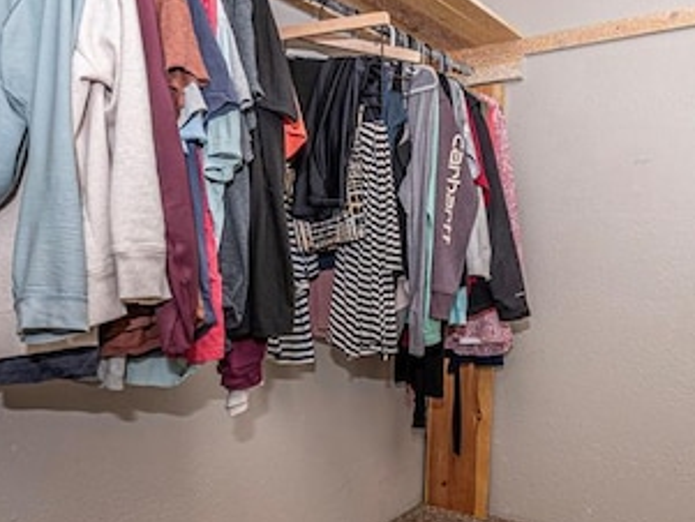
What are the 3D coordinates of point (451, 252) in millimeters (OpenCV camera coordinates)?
(307, -24, 1600)

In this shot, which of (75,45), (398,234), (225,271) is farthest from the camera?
(398,234)

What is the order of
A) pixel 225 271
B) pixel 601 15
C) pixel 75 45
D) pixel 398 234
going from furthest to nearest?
1. pixel 601 15
2. pixel 398 234
3. pixel 225 271
4. pixel 75 45

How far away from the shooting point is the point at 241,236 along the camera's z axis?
1.18 metres

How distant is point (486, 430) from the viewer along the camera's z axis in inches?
87.1

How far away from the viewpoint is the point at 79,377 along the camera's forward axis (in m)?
1.07

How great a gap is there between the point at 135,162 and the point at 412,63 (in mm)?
985

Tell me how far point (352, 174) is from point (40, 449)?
89 cm

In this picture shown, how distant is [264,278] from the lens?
47.8 inches

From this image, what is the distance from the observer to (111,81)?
3.17ft

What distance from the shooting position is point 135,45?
3.30 ft

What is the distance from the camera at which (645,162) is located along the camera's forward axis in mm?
1775

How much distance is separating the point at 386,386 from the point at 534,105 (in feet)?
3.92

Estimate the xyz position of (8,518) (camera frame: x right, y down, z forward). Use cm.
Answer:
(-63, 51, 135)

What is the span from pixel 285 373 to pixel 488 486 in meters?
0.99

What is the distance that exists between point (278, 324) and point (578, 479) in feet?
4.55

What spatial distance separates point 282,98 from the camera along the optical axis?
123 centimetres

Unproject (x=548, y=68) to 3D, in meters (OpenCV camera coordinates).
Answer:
(0.75, -0.72, 2.01)

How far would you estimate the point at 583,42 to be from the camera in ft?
6.23

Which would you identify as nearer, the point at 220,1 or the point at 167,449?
the point at 220,1

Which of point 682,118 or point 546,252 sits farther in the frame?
point 546,252

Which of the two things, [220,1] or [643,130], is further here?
[643,130]

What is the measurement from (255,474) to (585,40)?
1.77 meters
